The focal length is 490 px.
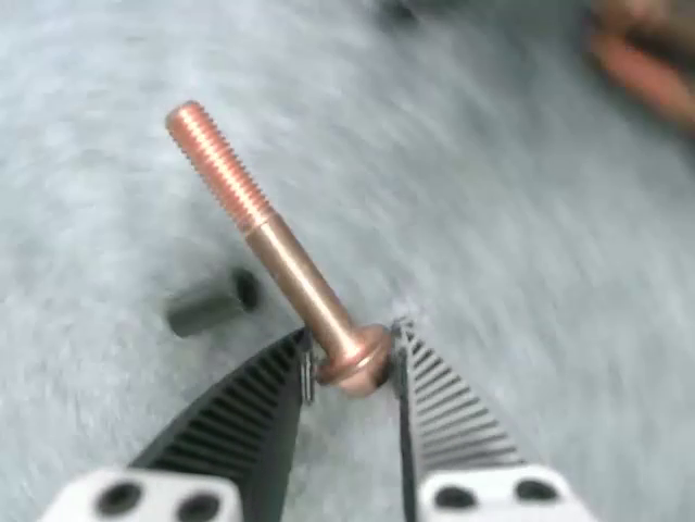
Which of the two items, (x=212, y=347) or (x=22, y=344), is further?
(x=22, y=344)

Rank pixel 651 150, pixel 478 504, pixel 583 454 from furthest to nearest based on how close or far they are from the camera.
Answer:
pixel 583 454, pixel 651 150, pixel 478 504

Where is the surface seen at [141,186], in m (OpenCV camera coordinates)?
(-0.079, -0.029, 0.189)

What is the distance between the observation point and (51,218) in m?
0.205

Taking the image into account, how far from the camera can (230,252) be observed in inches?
7.17

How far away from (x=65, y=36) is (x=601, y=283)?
0.208 meters

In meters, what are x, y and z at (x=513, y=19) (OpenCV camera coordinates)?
(0.048, -0.069, 0.141)

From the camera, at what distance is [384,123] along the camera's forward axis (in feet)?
0.514

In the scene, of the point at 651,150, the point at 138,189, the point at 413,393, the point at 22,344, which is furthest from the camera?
the point at 22,344

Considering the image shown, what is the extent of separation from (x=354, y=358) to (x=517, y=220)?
0.071 meters

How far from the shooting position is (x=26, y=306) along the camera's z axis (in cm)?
22.0

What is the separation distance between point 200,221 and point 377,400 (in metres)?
0.093

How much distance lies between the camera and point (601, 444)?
0.507 ft

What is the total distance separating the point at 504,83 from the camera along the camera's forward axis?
5.68 inches

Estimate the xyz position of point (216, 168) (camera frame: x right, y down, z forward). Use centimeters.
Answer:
(-3.0, -2.2, 11.4)

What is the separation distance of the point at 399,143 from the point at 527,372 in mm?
84

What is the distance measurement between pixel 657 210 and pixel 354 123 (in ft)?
0.304

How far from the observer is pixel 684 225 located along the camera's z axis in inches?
5.39

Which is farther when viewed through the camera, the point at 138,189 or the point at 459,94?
the point at 138,189

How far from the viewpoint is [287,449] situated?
0.344ft

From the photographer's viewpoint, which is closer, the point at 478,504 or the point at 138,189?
the point at 478,504

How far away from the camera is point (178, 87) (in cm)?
17.6

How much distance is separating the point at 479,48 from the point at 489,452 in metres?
0.114
